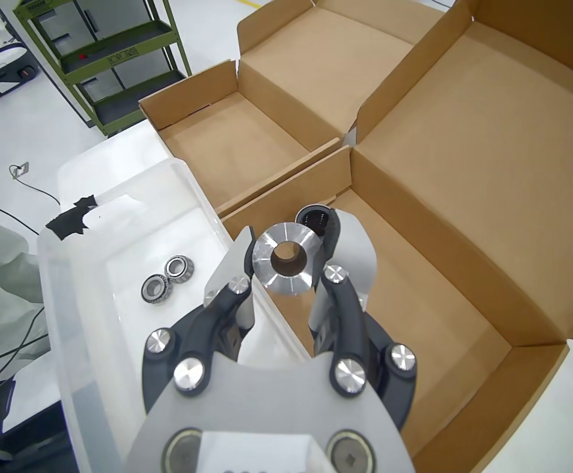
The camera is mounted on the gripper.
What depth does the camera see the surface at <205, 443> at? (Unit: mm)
43
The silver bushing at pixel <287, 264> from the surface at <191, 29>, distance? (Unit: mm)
2924
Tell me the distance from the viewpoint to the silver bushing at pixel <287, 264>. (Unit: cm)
11.7
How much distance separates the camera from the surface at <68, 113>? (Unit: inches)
61.7
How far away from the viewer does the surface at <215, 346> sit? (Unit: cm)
6.8
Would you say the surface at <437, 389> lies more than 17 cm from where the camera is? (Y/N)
Y.
